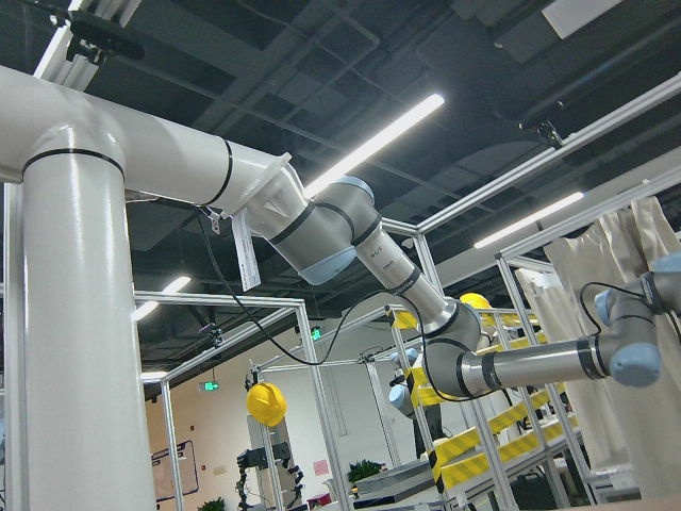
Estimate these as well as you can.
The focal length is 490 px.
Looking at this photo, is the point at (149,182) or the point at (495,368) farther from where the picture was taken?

point at (495,368)

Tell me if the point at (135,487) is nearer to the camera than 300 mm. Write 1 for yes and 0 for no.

0

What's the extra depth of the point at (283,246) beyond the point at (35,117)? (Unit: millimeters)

312

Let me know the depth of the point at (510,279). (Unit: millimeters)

2128

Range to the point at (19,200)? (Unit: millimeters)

747

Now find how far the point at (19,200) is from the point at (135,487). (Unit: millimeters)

481

